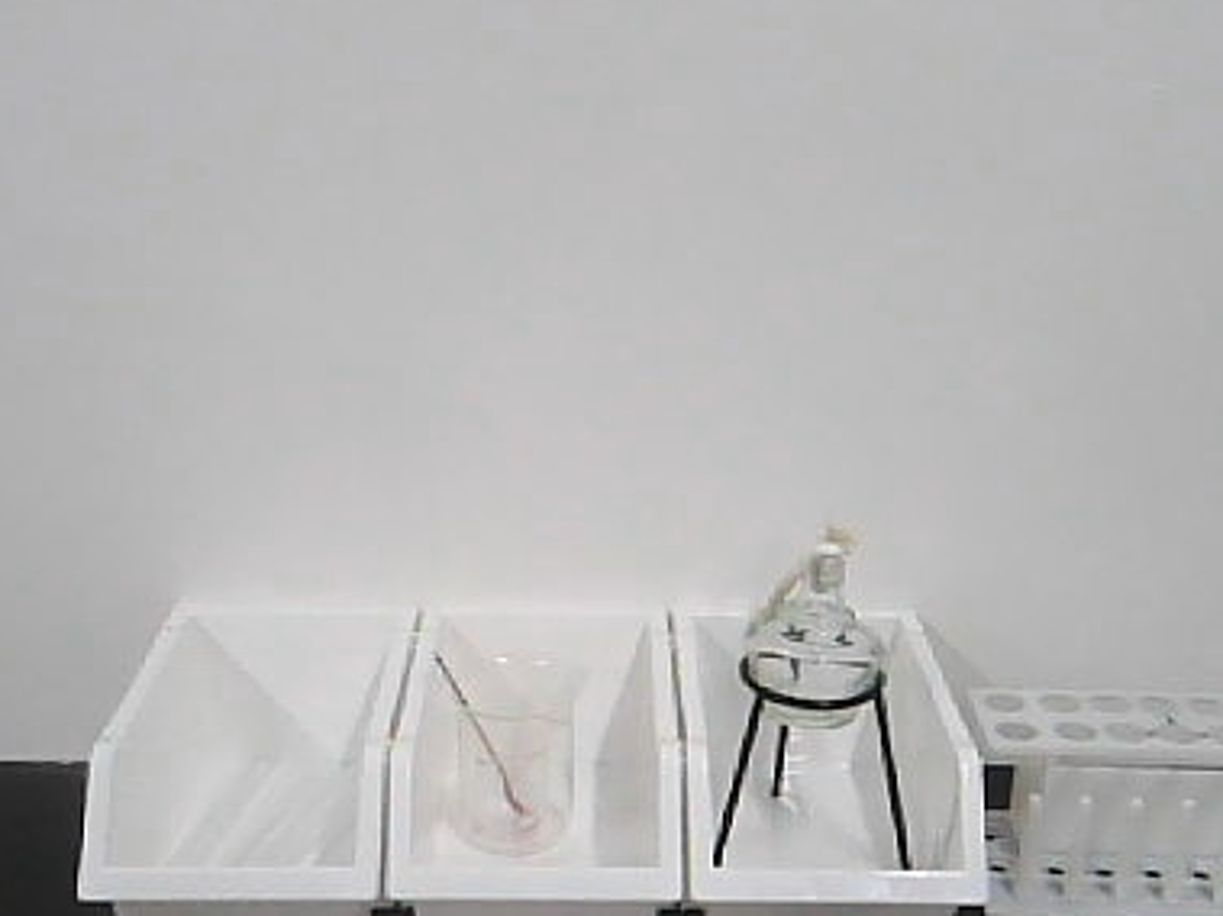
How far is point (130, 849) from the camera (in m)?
0.855
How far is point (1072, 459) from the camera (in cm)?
96.1
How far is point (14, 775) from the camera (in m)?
1.054
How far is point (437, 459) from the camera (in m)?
0.966
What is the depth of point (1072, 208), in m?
0.909
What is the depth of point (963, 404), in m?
0.947
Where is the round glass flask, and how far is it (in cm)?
(818, 659), 90.6 cm
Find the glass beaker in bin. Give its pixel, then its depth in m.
(514, 704), 1.015 m
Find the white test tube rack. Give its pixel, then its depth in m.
(1147, 807), 0.925 m
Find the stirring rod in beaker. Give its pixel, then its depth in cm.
(501, 769), 98.8 cm
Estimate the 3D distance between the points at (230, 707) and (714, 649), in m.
0.313
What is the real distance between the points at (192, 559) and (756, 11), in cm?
46.4
